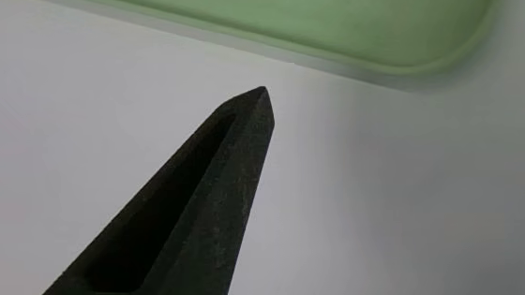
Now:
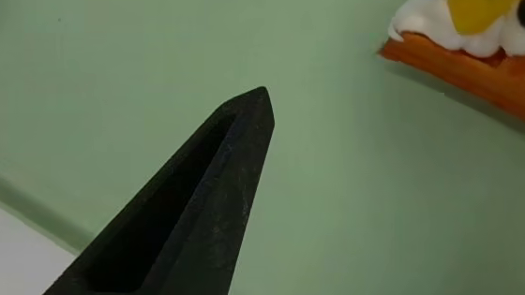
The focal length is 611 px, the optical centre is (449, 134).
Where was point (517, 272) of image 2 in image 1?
out of view
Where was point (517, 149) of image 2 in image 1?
out of view
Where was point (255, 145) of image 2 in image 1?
on the gripper
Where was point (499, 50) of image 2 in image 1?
out of view
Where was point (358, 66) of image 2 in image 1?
out of view
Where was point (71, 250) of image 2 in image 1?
out of view
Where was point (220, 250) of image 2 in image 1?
on the gripper
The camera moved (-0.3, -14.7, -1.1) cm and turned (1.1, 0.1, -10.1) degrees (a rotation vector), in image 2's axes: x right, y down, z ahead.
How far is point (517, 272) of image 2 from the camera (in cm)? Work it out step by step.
Same point in image 1: out of view, so can't triangulate
Depth ≈ 24.8 cm
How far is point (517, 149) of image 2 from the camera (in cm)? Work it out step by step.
Same point in image 1: out of view, so can't triangulate
Depth ≈ 25.8 cm
